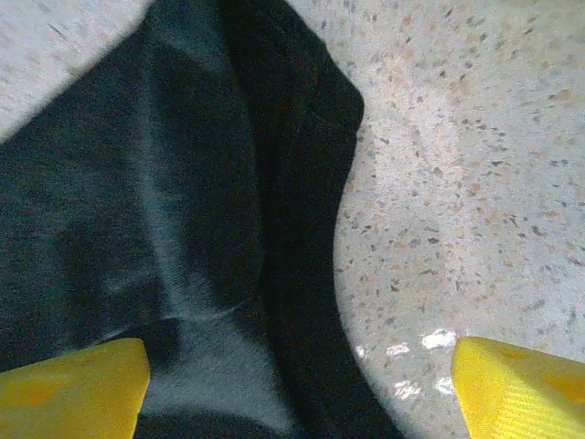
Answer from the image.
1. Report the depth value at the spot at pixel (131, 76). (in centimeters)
12.8 cm, roughly.
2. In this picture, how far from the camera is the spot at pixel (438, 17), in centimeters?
Close to 11.7 cm.
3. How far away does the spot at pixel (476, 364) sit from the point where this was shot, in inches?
Depth: 3.2 in.
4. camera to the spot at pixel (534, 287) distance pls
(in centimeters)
Looks like 12.7 cm.
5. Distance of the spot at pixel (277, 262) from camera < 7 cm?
no
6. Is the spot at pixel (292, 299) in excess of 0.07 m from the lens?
yes
